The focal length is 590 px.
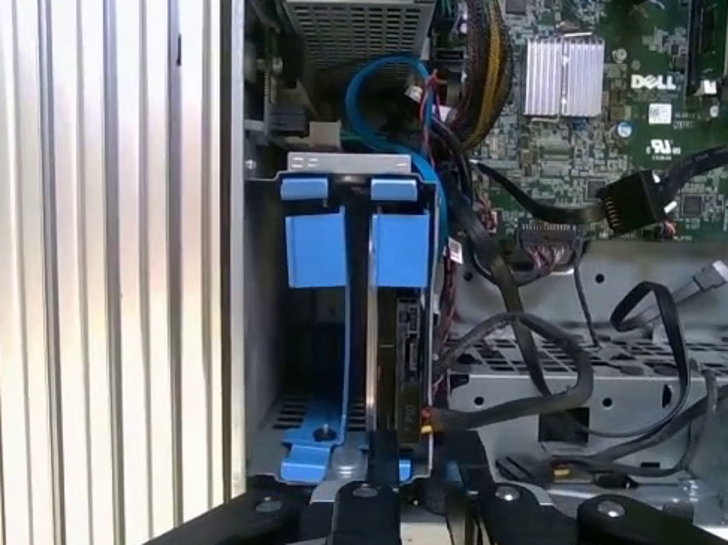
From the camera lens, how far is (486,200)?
0.34m

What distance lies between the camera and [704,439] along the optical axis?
25.7cm

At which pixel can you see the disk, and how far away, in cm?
[407,341], 22.2 cm

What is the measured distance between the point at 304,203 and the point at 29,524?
332 mm

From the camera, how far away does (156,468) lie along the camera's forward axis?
0.39 metres

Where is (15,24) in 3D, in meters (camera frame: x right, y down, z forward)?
(-0.215, -0.154, 0.366)

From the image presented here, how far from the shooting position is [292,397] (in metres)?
0.30

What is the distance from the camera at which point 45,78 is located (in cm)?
36.9

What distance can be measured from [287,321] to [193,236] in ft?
0.35

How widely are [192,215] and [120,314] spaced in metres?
0.08

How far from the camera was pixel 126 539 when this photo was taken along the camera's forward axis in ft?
1.29

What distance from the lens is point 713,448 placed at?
0.25 meters

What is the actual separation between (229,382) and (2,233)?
0.842 ft

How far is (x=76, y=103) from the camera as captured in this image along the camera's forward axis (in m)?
0.37

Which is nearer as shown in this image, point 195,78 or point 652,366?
point 652,366

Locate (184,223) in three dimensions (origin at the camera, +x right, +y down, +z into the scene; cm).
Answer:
(-11.3, -3.1, 37.5)

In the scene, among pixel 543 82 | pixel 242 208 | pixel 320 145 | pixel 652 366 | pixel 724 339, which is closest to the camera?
pixel 242 208
